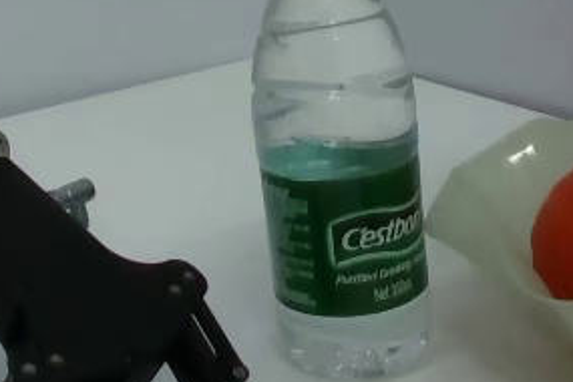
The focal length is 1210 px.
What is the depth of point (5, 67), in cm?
89.8
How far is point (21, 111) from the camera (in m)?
0.912
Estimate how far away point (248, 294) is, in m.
0.540
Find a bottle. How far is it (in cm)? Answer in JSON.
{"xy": [334, 101], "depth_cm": 42.1}
